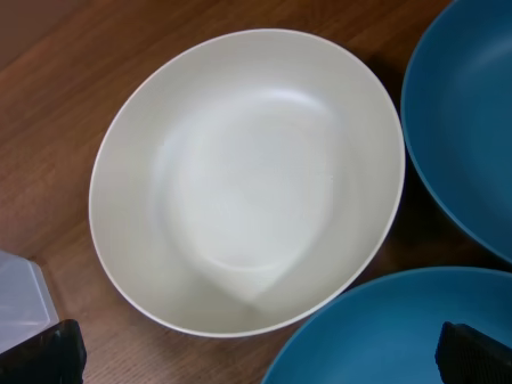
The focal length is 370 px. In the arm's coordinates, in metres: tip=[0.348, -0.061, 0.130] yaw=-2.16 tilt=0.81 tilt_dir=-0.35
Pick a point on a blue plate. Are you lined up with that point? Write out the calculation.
Blue plate: at (356, 362)
Going straight down, the gripper lands at: (320, 339)
Offset right in the picture ~ 0.016 m
Offset up in the picture ~ -0.012 m
Picture right, in the arm's axes = (cos(yaw), sin(yaw)) = (cos(-2.16), sin(-2.16)) = (-0.556, -0.831)
Picture up, in the arm's axes = (-sin(yaw), cos(yaw)) = (0.831, -0.556)
Move = offset right * picture right + offset up * picture up = 0.016 * (-0.556, -0.831) + (-0.012) * (0.831, -0.556) = (-0.019, -0.007) m
Goal = tip + move = (0.348, -0.061) + (-0.019, -0.007) = (0.329, -0.068) m
Distance to move = sqrt((-0.019)**2 + (-0.007)**2) = 0.02025 m
Lined up (within 0.02 m)? 0.02025 >= 0.02, so no
